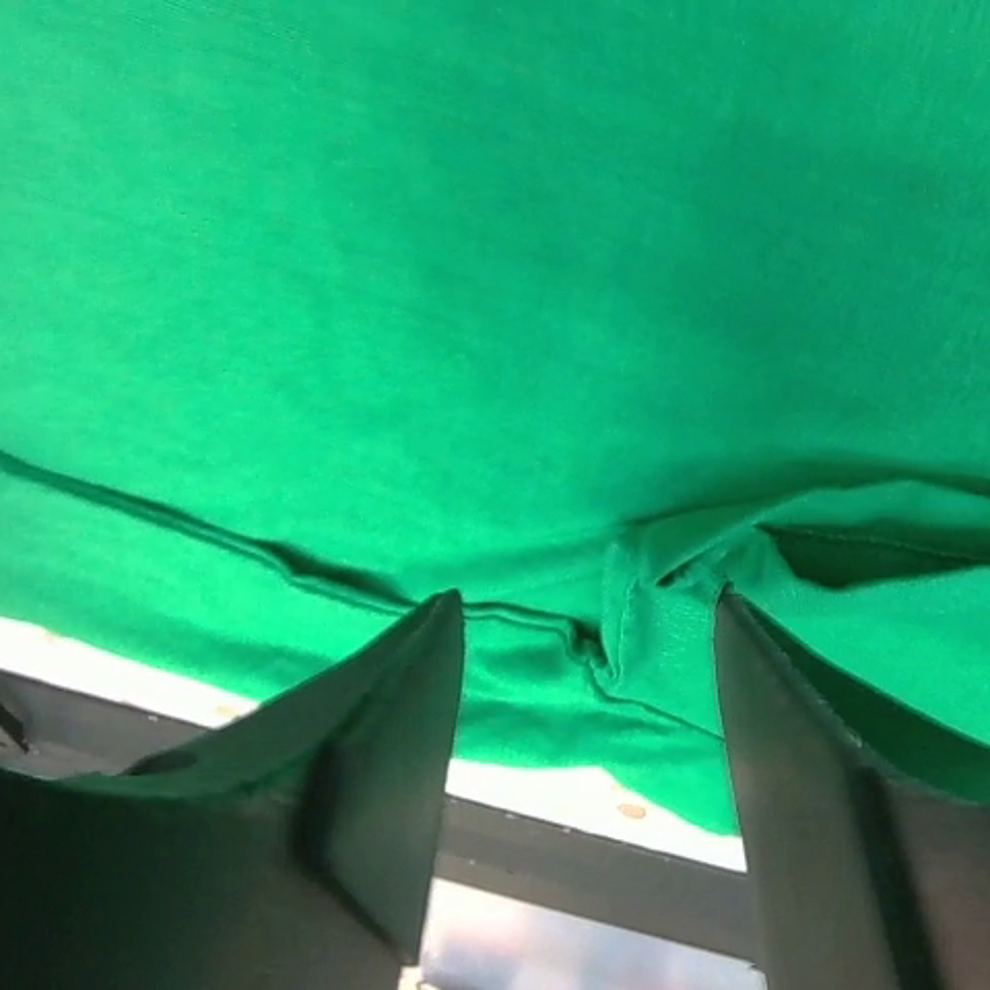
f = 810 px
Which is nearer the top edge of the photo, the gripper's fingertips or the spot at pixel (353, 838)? the gripper's fingertips
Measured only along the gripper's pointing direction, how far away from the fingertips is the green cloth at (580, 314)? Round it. about 4 centimeters
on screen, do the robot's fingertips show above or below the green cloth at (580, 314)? below
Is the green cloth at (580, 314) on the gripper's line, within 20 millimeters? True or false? false
